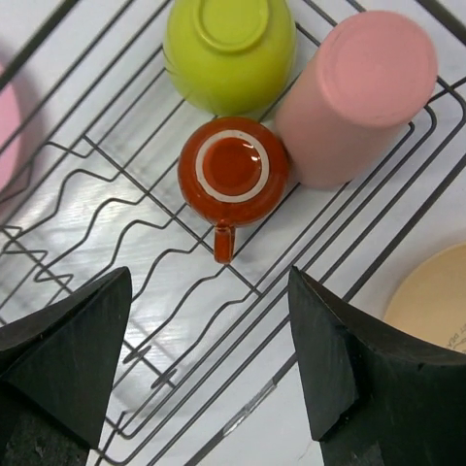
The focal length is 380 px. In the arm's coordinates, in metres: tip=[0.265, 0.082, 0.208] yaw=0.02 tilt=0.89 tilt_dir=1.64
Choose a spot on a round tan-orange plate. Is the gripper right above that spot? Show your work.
Round tan-orange plate: pixel (460, 303)
Spot straight below the gripper: (228, 258)
Error right in the picture ~ 0.201 m
Error up in the picture ~ -0.043 m
Picture right, in the arm's axes = (cos(yaw), sin(yaw)) = (cos(0.02), sin(0.02)) = (1.000, 0.020)
Picture up, in the arm's axes = (-sin(yaw), cos(yaw)) = (-0.020, 1.000)
Move = error right * picture right + error up * picture up = 0.201 * (1.000, 0.020) + (-0.043) * (-0.020, 1.000) = (0.202, -0.039) m
Goal = tip + move = (0.265, 0.082) + (0.202, -0.039) = (0.467, 0.043) m
Distance to move = sqrt(0.202**2 + (-0.039)**2) = 0.206 m
Lined up (within 0.02 m)? 0.206 >= 0.02, so no
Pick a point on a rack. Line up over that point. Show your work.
Rack: pixel (91, 204)
Spot straight below the gripper: (228, 258)
Error right in the picture ~ -0.128 m
Error up in the picture ~ 0.045 m
Picture right, in the arm's axes = (cos(yaw), sin(yaw)) = (cos(0.02), sin(0.02)) = (1.000, 0.020)
Picture up, in the arm's axes = (-sin(yaw), cos(yaw)) = (-0.020, 1.000)
Move = error right * picture right + error up * picture up = -0.128 * (1.000, 0.020) + 0.045 * (-0.020, 1.000) = (-0.129, 0.042) m
Goal = tip + move = (0.265, 0.082) + (-0.129, 0.042) = (0.136, 0.124) m
Distance to move = sqrt((-0.129)**2 + 0.042**2) = 0.136 m
Already lined up (within 0.02 m)? 0.136 >= 0.02, so no
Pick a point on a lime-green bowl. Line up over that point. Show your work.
Lime-green bowl: pixel (229, 49)
Spot straight below the gripper: (228, 258)
Error right in the picture ~ 0.002 m
Error up in the picture ~ 0.146 m
Picture right, in the arm's axes = (cos(yaw), sin(yaw)) = (cos(0.02), sin(0.02)) = (1.000, 0.020)
Picture up, in the arm's axes = (-sin(yaw), cos(yaw)) = (-0.020, 1.000)
Move = error right * picture right + error up * picture up = 0.002 * (1.000, 0.020) + 0.146 * (-0.020, 1.000) = (-0.001, 0.146) m
Goal = tip + move = (0.265, 0.082) + (-0.001, 0.146) = (0.264, 0.228) m
Distance to move = sqrt((-0.001)**2 + 0.146**2) = 0.146 m
Already lined up (within 0.02 m)? 0.146 >= 0.02, so no
